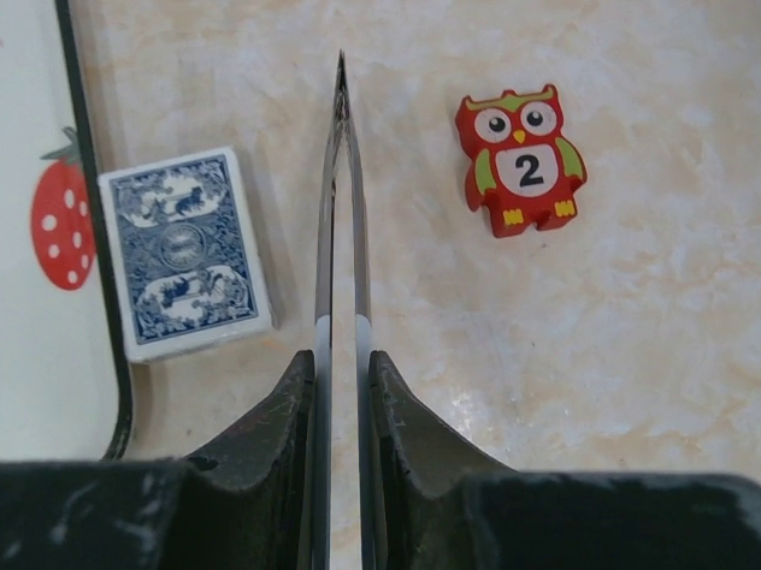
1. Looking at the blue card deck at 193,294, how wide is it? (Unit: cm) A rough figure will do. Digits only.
6
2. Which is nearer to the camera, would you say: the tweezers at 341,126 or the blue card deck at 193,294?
blue card deck
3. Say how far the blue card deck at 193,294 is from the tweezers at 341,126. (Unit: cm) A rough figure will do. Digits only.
11
